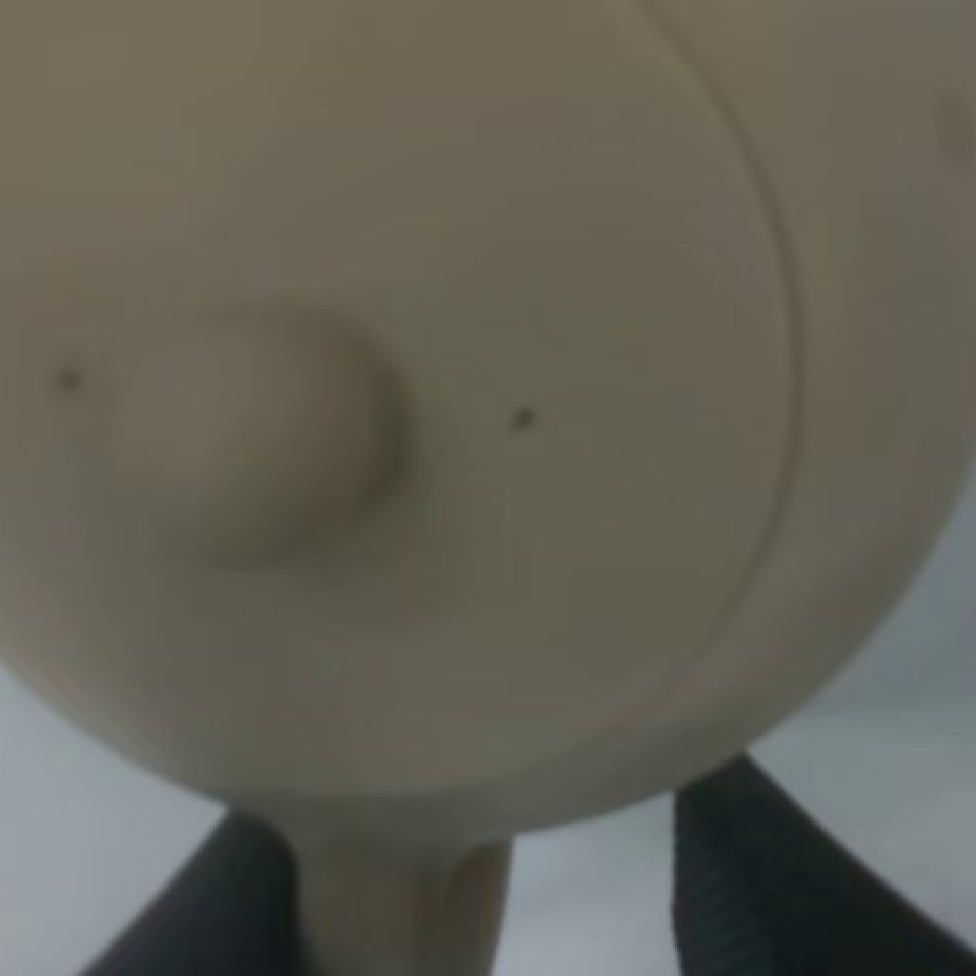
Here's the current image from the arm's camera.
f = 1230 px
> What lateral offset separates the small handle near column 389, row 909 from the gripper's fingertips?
left 7 millimetres
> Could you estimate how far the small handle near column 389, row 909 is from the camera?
94 millimetres
